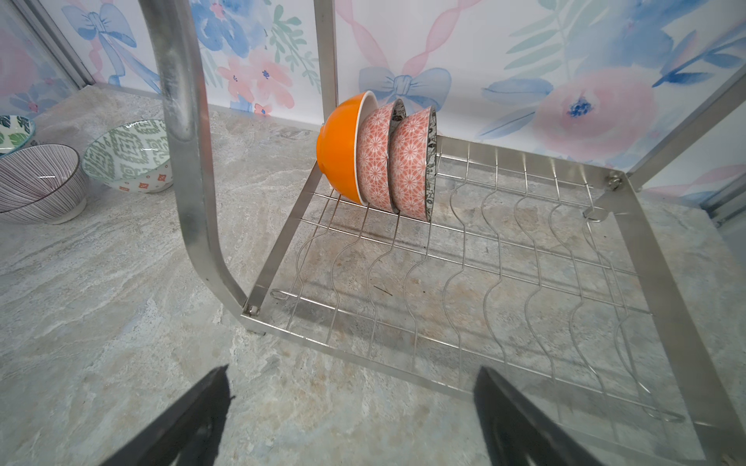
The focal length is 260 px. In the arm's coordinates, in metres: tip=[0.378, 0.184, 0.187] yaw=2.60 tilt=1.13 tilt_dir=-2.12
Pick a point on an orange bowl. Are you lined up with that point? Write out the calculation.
Orange bowl: at (343, 153)
Going straight down, the gripper lands at: (346, 422)
Gap right in the image ≈ -0.006 m
Gap up in the image ≈ 0.200 m
Image right, in the arm's axes = (cos(yaw), sin(yaw)) = (cos(2.60), sin(2.60)) = (-0.857, 0.516)
Image up, in the arm's axes = (-sin(yaw), cos(yaw)) = (-0.516, -0.857)
Move = gap right × image right + gap up × image up = -0.006 × (-0.857, 0.516) + 0.200 × (-0.516, -0.857) = (-0.098, -0.174) m
Goal = tip + move = (0.378, 0.184) + (-0.098, -0.174) = (0.280, 0.010) m
Distance to move = √((-0.098)² + (-0.174)²) = 0.200 m
Lined up (within 0.02 m)? 0.200 ≥ 0.02, so no
